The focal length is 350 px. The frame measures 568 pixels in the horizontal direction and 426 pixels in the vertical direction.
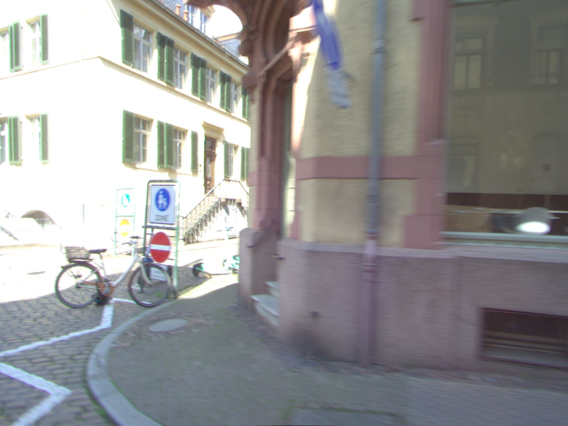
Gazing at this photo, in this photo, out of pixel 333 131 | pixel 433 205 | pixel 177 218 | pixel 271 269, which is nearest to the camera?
pixel 433 205

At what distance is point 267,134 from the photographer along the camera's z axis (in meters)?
5.05

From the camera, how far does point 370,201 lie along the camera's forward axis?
3.25 m

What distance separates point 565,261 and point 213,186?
16.7 metres

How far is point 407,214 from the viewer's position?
3.22 meters

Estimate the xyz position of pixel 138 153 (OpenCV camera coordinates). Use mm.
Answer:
(-5954, -2356, 14499)

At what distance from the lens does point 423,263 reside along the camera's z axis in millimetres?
3063

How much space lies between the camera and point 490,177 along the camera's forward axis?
23.4ft

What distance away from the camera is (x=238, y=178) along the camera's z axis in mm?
20152

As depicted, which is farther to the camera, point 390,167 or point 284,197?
point 284,197

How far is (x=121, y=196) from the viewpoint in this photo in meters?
11.7

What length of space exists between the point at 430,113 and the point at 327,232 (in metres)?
1.43

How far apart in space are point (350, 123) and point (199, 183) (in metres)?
14.5

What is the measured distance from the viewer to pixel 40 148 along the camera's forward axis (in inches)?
550

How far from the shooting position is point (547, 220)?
15.5 ft

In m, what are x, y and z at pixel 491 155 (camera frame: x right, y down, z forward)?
(4.28, -1.14, 7.12)

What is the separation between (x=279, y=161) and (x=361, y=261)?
230cm

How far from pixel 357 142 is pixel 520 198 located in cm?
542

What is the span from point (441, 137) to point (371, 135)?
65 centimetres

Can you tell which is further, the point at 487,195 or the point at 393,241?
the point at 487,195

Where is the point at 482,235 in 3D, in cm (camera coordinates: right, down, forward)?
(193, 21, 334)

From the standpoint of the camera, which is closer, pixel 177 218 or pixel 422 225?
pixel 422 225

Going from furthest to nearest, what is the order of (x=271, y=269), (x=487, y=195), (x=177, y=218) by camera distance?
(x=487, y=195) > (x=177, y=218) > (x=271, y=269)
